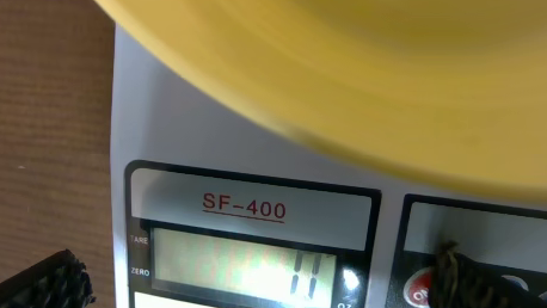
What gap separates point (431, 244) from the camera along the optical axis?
0.322 feet

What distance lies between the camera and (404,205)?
3.80 inches

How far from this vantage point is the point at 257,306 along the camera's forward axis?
0.111 metres

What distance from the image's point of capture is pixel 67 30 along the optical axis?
0.411ft

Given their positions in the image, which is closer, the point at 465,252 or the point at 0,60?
the point at 465,252

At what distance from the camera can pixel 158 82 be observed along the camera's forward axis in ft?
0.328

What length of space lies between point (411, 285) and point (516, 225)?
0.029 metres

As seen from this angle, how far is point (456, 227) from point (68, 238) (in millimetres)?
125

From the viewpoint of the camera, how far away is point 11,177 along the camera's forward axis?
13.6 cm

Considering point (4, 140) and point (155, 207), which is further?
point (4, 140)

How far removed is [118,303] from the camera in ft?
0.390

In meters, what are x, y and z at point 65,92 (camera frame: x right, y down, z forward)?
(-0.071, -0.021, 0.129)

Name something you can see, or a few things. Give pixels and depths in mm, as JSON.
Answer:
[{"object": "red button", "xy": [418, 290], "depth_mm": 102}]

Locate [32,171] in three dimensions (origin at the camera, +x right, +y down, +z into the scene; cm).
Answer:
(-8.6, 0.6, 13.5)

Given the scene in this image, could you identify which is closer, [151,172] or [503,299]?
[503,299]

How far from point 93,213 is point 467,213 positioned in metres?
0.116

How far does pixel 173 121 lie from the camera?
10.1 centimetres
